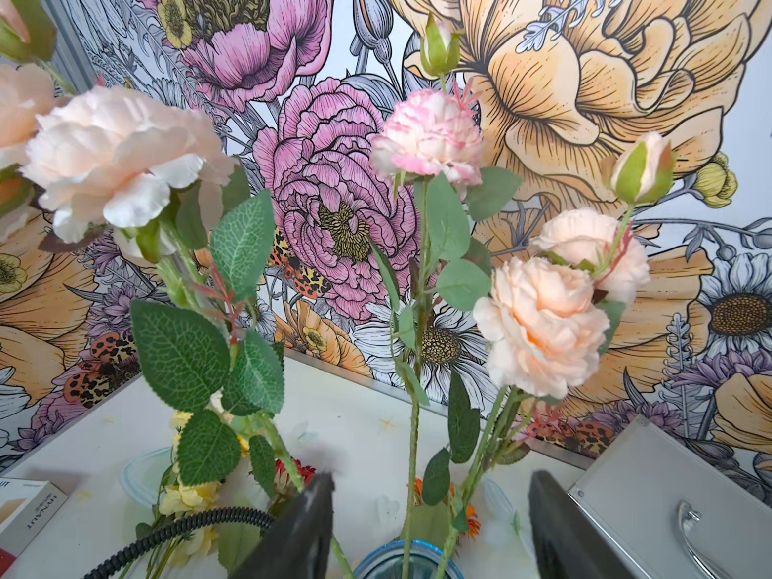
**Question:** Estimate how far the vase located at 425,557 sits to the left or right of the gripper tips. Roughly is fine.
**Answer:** About 6mm to the left.

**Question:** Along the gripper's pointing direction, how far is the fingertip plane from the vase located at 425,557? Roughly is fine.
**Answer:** 84mm along the approach axis.

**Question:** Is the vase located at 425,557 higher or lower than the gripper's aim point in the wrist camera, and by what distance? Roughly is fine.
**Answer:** Moving 198mm down aligns it.

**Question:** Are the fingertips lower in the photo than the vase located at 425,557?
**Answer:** No.

